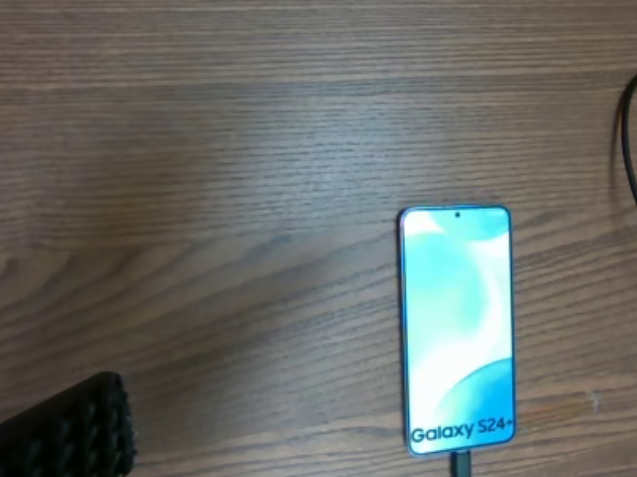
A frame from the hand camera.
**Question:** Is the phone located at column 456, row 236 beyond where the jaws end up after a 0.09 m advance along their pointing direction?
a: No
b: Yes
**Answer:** b: Yes

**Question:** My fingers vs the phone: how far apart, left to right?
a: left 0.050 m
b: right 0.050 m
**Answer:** b: right 0.050 m

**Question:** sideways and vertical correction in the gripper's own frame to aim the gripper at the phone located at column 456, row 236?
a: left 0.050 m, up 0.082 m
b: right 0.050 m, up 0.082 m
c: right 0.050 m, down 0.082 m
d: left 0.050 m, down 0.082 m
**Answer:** c: right 0.050 m, down 0.082 m

